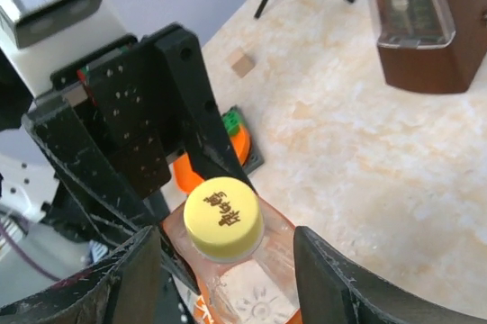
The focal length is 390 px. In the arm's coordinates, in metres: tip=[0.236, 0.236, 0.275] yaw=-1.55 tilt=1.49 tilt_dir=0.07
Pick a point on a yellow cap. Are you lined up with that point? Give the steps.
Yellow cap: pixel (222, 213)
Where the gripper would land if lowered straight down: (227, 234)
Offset right in the image ≈ 0.004 m
Offset up in the image ≈ 0.004 m
Image right, in the arm's axes = (cos(yaw), sin(yaw)) = (cos(-1.55), sin(-1.55)) = (0.021, -1.000)
Image up, in the arm's axes = (-sin(yaw), cos(yaw)) = (1.000, 0.021)
Move = offset right × image right + offset up × image up = 0.004 × (0.021, -1.000) + 0.004 × (1.000, 0.021) = (0.004, -0.004) m
New position = tip + move = (0.236, 0.236) + (0.004, -0.004) = (0.240, 0.232) m
Length of the move = √(0.004² + (-0.004)²) = 0.006 m
Lined up (within 0.02 m)? 0.006 < 0.02, so yes
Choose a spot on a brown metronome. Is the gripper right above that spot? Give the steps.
Brown metronome: pixel (437, 22)
Where the gripper would land if lowered straight down: (227, 234)
Offset right in the image ≈ 0.115 m
Offset up in the image ≈ 0.254 m
Image right, in the arm's axes = (cos(yaw), sin(yaw)) = (cos(-1.55), sin(-1.55)) = (0.021, -1.000)
Image up, in the arm's axes = (-sin(yaw), cos(yaw)) = (1.000, 0.021)
Move = offset right × image right + offset up × image up = 0.115 × (0.021, -1.000) + 0.254 × (1.000, 0.021) = (0.256, -0.110) m
New position = tip + move = (0.236, 0.236) + (0.256, -0.110) = (0.492, 0.126) m
Length of the move = √(0.256² + (-0.110)²) = 0.279 m
Lined up (within 0.02 m)? 0.279 ≥ 0.02, so no
